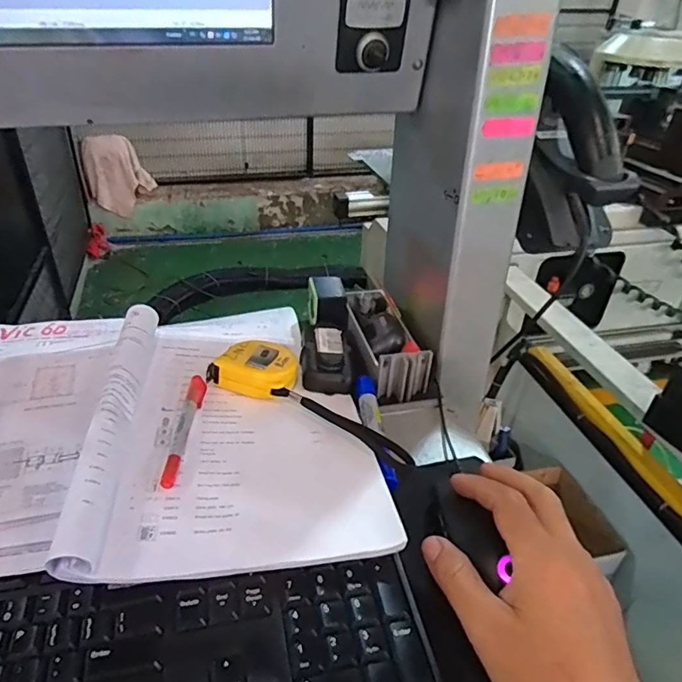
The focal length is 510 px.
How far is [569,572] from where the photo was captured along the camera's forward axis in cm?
28.0

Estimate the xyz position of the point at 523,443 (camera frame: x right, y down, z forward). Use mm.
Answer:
(575, 330, 1637)

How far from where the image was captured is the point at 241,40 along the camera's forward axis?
439mm

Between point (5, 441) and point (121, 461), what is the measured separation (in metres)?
0.119

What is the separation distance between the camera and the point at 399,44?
18.46 inches

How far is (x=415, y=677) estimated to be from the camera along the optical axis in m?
0.274

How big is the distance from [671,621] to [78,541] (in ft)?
4.365

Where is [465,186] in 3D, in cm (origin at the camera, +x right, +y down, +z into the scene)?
(10.5, -13.0, 45.4)

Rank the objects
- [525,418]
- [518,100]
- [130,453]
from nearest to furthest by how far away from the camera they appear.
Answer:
1. [130,453]
2. [518,100]
3. [525,418]

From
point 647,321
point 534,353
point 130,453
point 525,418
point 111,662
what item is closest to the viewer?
point 111,662

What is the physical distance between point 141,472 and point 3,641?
4.90 inches

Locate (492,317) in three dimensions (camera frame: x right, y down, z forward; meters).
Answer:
(0.153, -0.022, 0.533)

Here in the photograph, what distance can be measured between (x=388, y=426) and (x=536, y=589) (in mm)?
199

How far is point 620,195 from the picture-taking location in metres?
0.459

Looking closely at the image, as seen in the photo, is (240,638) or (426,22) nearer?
(240,638)

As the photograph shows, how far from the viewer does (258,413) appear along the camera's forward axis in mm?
445

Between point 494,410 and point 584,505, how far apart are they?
83.0cm

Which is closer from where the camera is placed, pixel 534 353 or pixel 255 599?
pixel 255 599

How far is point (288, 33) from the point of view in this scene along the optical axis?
43.9 cm

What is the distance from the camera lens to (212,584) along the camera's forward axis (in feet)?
1.005

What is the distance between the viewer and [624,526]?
1263mm

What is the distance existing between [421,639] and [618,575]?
1.199 meters

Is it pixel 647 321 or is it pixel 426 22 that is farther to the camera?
pixel 647 321
